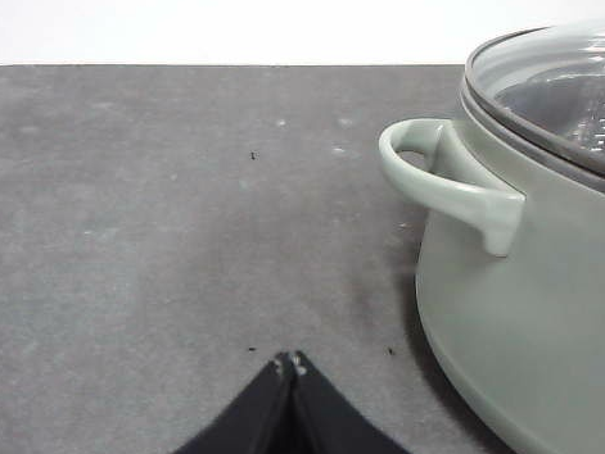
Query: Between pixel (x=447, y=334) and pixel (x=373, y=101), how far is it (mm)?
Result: 423
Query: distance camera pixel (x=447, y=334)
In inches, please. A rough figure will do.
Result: 10
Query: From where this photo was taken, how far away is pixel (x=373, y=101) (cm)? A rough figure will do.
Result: 63
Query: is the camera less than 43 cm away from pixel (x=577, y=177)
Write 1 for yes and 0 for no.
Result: 1
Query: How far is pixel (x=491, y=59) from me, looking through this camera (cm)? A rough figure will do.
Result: 28
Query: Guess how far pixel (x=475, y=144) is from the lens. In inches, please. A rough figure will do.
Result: 9
